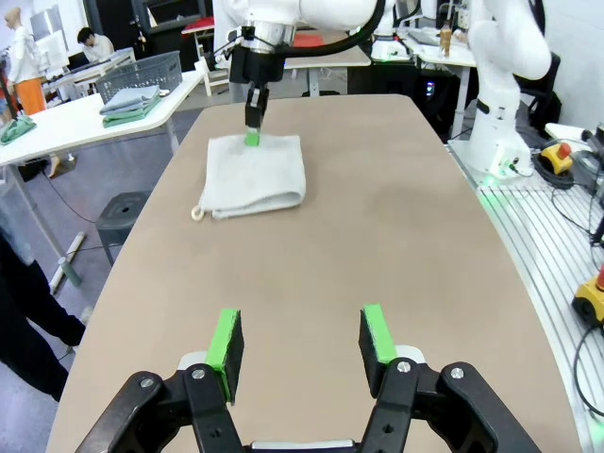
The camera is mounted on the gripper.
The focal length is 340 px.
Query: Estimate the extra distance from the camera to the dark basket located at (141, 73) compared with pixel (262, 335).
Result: approx. 0.68 metres
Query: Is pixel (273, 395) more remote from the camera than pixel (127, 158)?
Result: no
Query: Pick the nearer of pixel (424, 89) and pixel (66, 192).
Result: pixel (424, 89)
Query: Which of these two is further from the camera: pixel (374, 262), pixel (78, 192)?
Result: pixel (78, 192)
